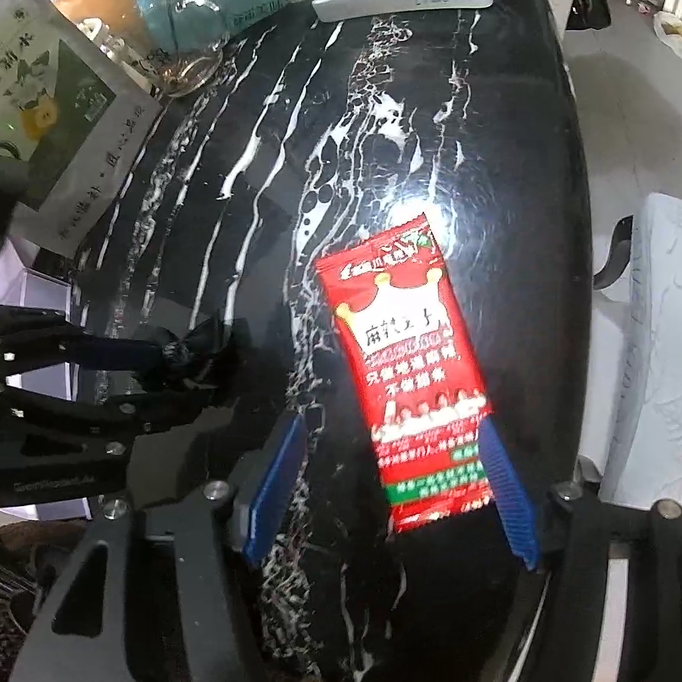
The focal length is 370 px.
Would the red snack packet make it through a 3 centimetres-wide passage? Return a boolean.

False

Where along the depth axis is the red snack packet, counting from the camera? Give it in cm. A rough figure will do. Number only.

16

